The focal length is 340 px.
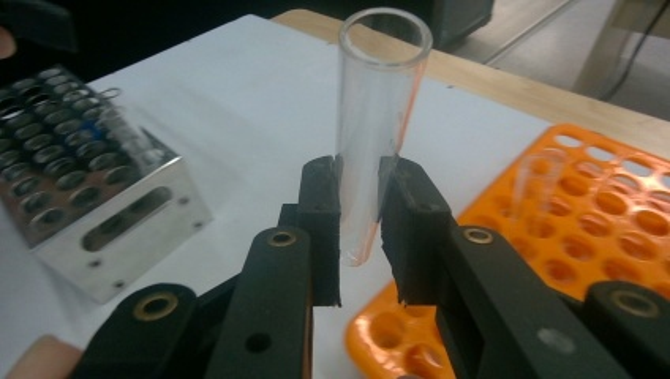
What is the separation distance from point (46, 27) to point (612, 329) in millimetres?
292

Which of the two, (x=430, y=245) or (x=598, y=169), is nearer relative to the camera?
(x=430, y=245)

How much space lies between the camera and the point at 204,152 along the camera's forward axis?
1.174 ft

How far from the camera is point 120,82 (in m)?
0.47

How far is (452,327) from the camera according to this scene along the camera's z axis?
0.243 feet

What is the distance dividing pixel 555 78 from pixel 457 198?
1.72 meters

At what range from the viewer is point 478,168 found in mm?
311

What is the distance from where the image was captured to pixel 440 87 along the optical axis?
0.40 m

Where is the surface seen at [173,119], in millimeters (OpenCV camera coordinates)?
(-190, -83, 403)

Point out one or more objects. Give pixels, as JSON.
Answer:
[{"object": "clear glass test tube", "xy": [378, 119]}]

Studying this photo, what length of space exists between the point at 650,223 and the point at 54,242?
14.11 inches

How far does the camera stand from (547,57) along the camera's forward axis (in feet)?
5.74

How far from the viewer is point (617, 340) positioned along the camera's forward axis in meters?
0.05

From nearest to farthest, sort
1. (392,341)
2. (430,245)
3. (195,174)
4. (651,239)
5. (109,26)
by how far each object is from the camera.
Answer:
(430,245), (392,341), (651,239), (195,174), (109,26)

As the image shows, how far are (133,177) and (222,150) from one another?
0.13 meters

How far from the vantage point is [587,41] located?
6.006 ft

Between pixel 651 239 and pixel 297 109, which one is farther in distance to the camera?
pixel 297 109

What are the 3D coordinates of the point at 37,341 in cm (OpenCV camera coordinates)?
(-17.2, 8.8, 19.7)
